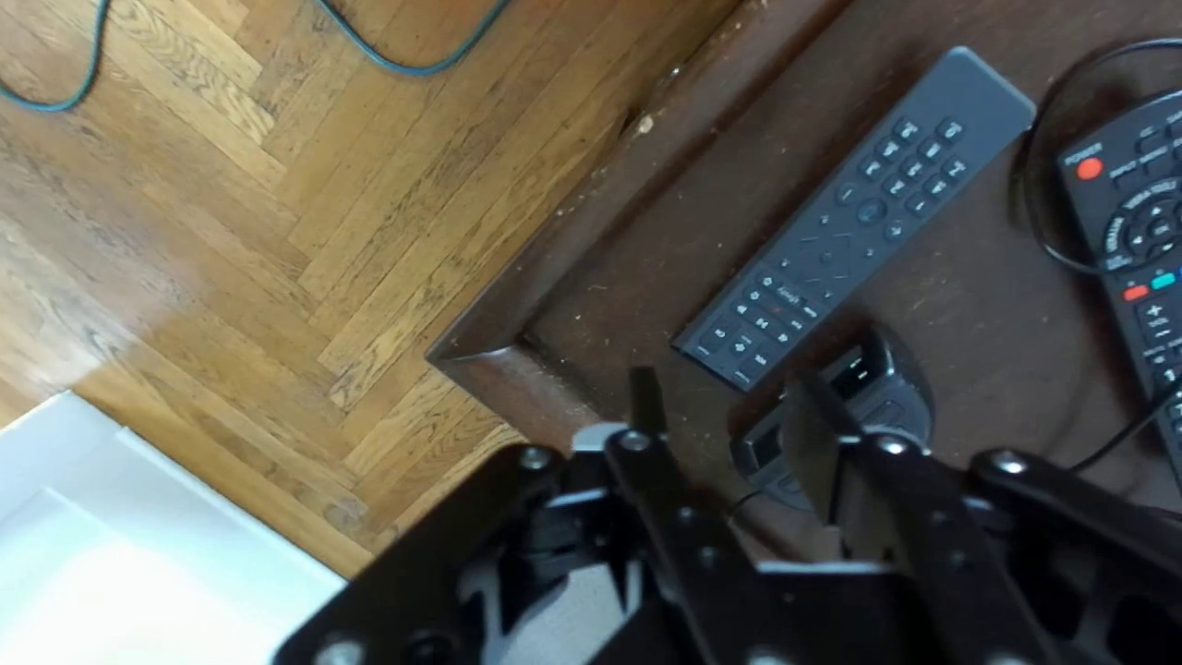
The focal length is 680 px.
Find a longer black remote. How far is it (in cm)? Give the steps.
Location: (962, 114)
Opposite edges: (709, 368), (1000, 77)
Apparent size = √((1000 - 709)² + (368 - 77)²) = 412 px
Real size ≈ 17.1 cm
Distance = focal length · real size / apparent size = 680 · 17.1 / 412 = 28.2 cm
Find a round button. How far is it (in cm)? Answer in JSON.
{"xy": [1090, 169], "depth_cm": 27.1}
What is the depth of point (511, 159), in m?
1.008
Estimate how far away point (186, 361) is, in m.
1.266
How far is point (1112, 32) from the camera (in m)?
0.271
